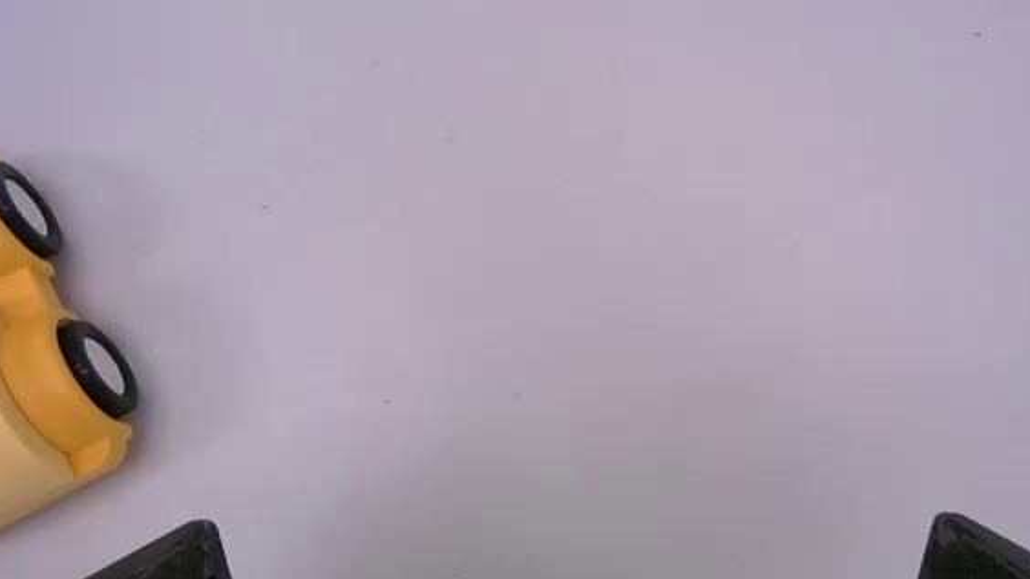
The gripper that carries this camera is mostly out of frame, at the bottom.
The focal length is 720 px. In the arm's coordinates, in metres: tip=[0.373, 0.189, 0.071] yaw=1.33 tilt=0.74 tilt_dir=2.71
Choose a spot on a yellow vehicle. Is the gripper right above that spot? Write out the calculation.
Yellow vehicle: at (61, 382)
Spot straight below the gripper: (513, 528)
Offset right in the picture ≈ -0.104 m
Offset up in the picture ≈ 0.033 m
Picture right, in the arm's axes = (cos(yaw), sin(yaw)) = (cos(1.33), sin(1.33)) = (0.238, 0.971)
Picture up, in the arm's axes = (-sin(yaw), cos(yaw)) = (-0.971, 0.238)
Move = offset right · picture right + offset up · picture up = -0.104 · (0.238, 0.971) + 0.033 · (-0.971, 0.238) = (-0.057, -0.093) m
New position = tip + move = (0.373, 0.189) + (-0.057, -0.093) = (0.316, 0.096) m
Distance to move = √((-0.057)² + (-0.093)²) = 0.109 m
Lined up (within 0.02 m)? 0.109 ≥ 0.02, so no
